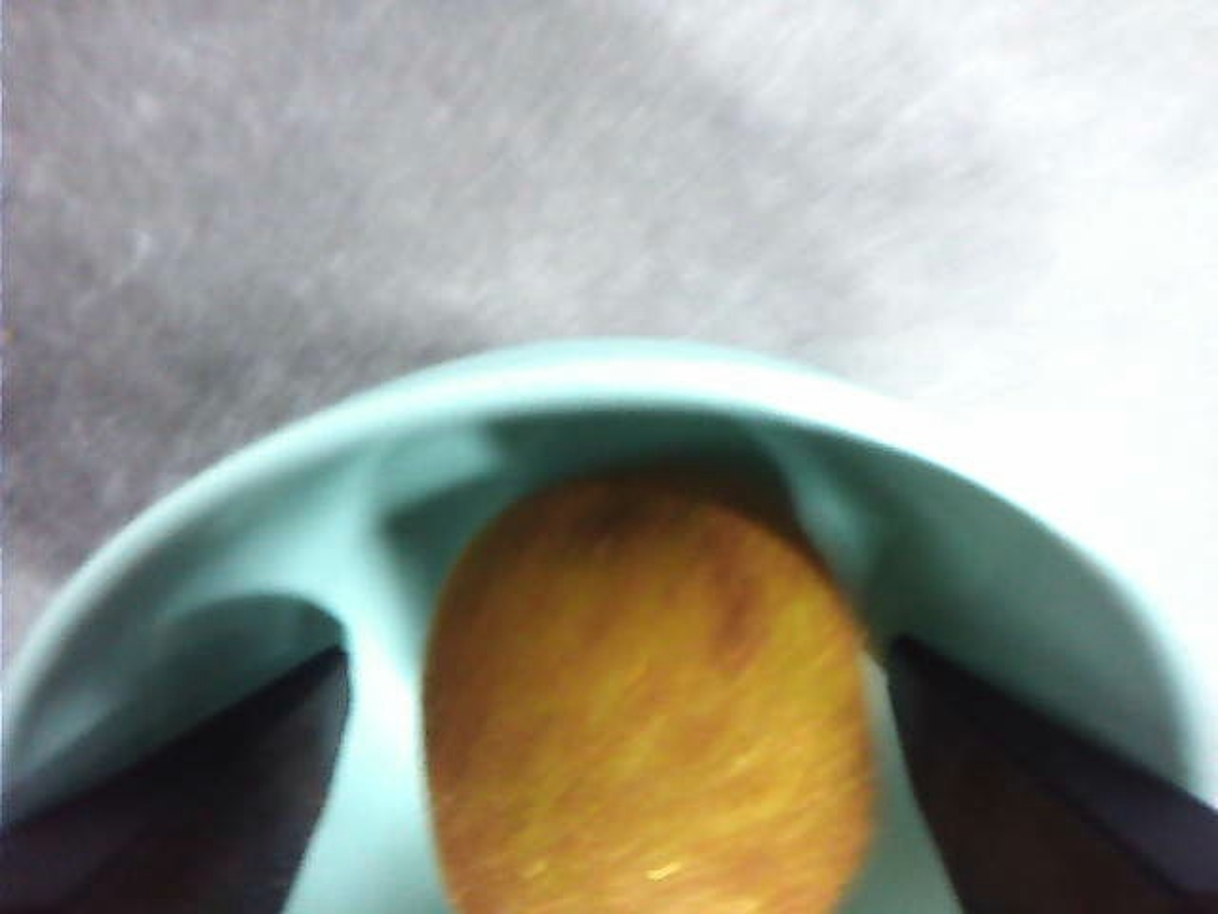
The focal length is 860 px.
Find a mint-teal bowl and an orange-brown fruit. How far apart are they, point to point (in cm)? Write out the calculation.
Mint-teal bowl: pixel (573, 391), depth ≈ 7.2 cm
Orange-brown fruit: pixel (648, 707), depth ≈ 9.1 cm
Difference across the image ≈ 3.3 cm
Depth difference = 9.1 − 7.2 = 1.9 cm
Total distance = √(difference across the image² + depth difference²) = √(3.3² + 1.9²) = 3.8 cm
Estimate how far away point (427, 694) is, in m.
0.100
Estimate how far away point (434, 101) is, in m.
0.113
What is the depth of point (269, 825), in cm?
10.0
